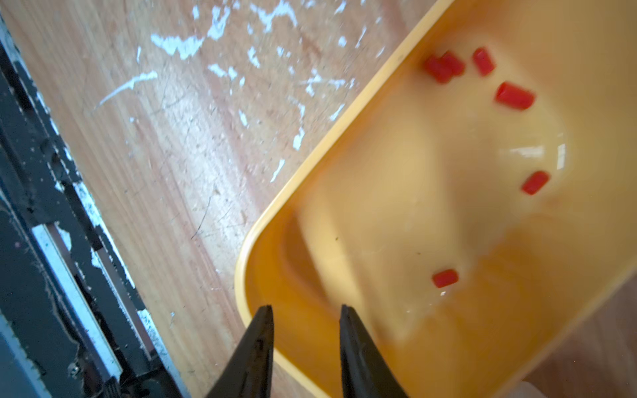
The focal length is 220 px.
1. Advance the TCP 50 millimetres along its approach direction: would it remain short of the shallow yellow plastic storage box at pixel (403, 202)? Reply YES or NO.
YES
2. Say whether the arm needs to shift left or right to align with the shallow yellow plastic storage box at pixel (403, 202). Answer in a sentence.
In this image, the shallow yellow plastic storage box at pixel (403, 202) sits on the gripper's right.
